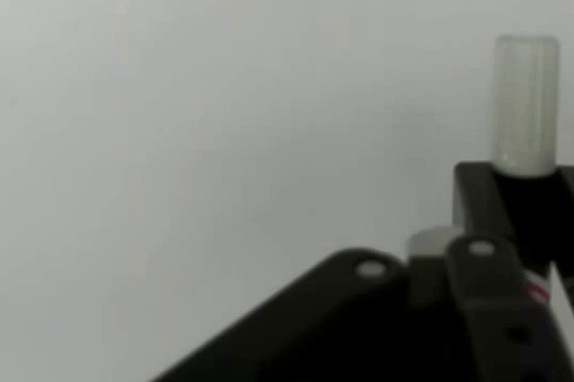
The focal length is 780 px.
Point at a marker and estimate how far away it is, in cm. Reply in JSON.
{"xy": [525, 106], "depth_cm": 18.0}
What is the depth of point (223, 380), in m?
0.096
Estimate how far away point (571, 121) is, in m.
0.259
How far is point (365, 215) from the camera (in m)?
0.277
